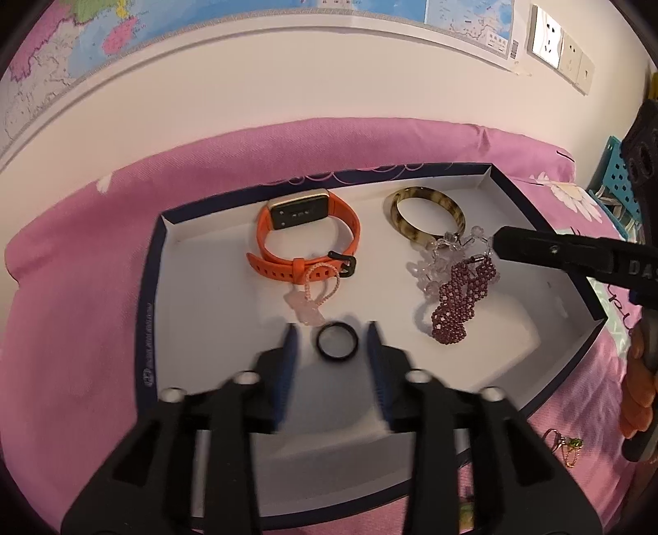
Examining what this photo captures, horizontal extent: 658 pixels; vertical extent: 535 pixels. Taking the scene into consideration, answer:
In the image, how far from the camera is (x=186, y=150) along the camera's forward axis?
0.186 m

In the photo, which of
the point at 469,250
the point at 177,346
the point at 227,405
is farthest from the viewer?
the point at 469,250

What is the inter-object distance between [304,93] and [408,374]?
231mm

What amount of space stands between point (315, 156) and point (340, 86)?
0.074 meters

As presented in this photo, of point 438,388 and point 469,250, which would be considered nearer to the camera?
point 438,388

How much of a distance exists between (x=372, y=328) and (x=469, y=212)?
15.2 cm

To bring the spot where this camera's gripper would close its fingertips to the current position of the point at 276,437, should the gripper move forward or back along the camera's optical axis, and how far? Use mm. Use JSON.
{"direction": "back", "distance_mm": 32}

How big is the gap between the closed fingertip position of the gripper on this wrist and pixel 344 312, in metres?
0.014

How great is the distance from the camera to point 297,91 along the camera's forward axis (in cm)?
18.8

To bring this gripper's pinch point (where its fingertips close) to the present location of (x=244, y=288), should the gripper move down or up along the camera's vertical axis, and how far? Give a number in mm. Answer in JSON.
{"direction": "up", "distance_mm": 21}

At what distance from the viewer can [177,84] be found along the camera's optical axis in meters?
0.144

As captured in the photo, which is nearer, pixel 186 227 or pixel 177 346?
pixel 177 346

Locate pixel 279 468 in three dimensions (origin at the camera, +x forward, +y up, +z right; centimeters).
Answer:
(8.9, -9.5, -2.5)

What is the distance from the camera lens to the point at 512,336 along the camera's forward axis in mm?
131

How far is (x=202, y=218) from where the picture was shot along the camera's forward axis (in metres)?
0.161

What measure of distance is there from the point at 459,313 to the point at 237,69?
250mm

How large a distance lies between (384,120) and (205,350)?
25.2 cm

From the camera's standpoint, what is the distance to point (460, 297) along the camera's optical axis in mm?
138

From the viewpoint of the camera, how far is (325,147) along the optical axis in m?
0.217

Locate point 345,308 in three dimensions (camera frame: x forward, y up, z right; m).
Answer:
(0.141, -0.024, 0.008)

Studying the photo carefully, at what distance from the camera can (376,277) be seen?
0.504ft

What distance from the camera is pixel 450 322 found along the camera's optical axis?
132 mm

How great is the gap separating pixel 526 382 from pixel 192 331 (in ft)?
0.679

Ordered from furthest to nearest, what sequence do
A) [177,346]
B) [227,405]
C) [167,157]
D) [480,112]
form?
[480,112] → [167,157] → [177,346] → [227,405]

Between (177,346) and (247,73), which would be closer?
(177,346)

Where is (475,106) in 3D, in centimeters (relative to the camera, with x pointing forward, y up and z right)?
(23.2, 20.0, 18.1)

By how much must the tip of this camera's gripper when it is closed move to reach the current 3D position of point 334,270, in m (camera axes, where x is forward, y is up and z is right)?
(0.010, 0.032, 0.002)
